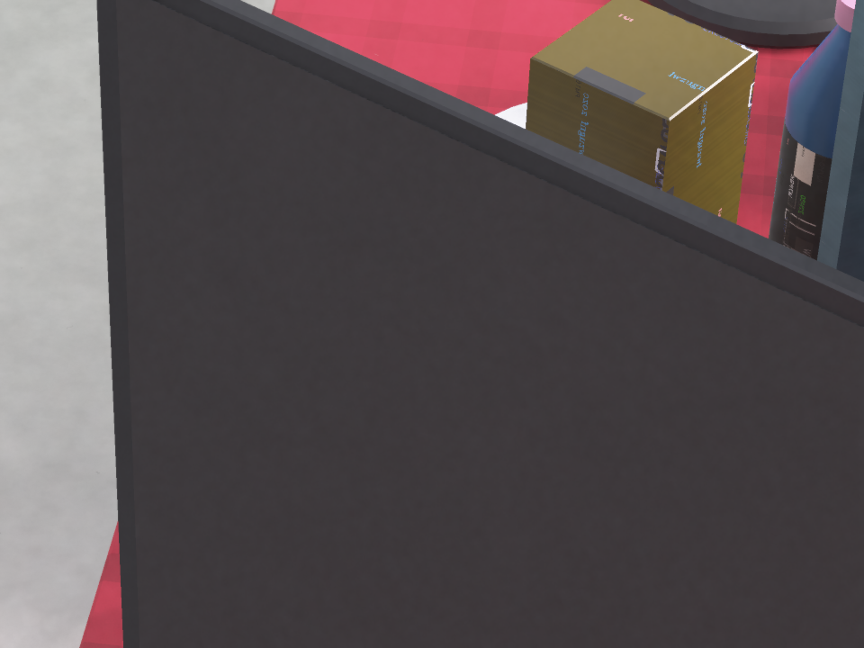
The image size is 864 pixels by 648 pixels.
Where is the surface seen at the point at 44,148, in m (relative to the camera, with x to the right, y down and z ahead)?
(-0.417, -0.189, 3.167)

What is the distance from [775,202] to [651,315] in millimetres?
596

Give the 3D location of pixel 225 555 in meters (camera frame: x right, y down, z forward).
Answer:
(-0.075, 0.084, 1.064)

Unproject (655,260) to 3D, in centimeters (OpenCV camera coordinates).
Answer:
(6.5, -1.8, 85.5)

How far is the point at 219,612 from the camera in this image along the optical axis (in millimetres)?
1085

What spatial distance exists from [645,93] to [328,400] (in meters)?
0.35

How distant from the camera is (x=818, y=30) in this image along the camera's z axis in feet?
5.46

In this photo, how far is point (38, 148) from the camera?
316.7 cm

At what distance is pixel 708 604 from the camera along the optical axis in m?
0.92

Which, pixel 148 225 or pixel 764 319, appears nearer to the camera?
pixel 764 319

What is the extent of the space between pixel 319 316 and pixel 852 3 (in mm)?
495

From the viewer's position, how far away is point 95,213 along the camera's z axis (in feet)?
10.10

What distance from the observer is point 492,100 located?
1.62 m

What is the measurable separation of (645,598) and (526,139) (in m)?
0.16

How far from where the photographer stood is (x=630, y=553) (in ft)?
3.04

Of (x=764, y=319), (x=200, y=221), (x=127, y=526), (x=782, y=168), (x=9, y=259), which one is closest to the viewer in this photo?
(x=764, y=319)

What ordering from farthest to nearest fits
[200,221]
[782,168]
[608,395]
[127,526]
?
1. [782,168]
2. [127,526]
3. [200,221]
4. [608,395]

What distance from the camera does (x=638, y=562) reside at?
926mm

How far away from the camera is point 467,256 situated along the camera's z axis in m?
0.90

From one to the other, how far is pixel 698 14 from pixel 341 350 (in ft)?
2.47

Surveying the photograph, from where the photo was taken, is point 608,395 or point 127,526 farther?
point 127,526

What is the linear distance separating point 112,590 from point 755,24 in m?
0.56
